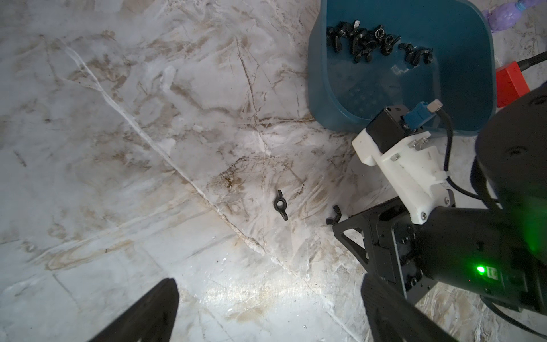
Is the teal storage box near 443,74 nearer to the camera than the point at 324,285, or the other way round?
The point at 324,285, by the look of it.
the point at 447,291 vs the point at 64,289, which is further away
The point at 447,291 is the farther one.
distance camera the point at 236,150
Somewhere near 231 millimeters.
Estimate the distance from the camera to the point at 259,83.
It's 242 millimeters away.
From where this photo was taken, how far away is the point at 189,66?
Roughly 225 millimeters.
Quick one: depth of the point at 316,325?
241 millimeters from the camera.
